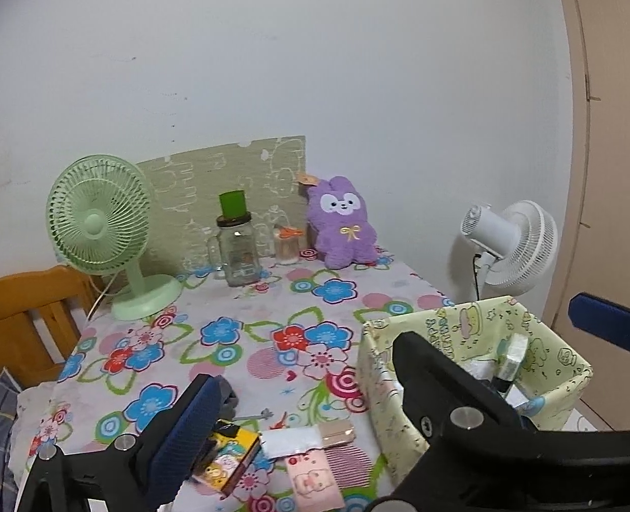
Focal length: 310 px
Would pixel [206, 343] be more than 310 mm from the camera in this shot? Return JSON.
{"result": true}
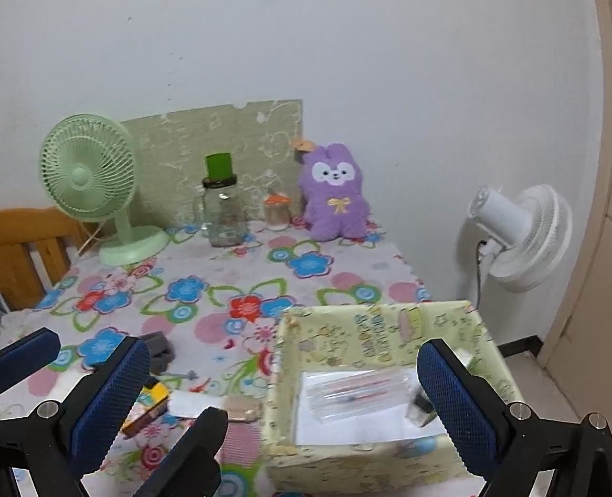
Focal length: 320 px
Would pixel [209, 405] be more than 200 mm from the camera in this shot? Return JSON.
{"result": true}
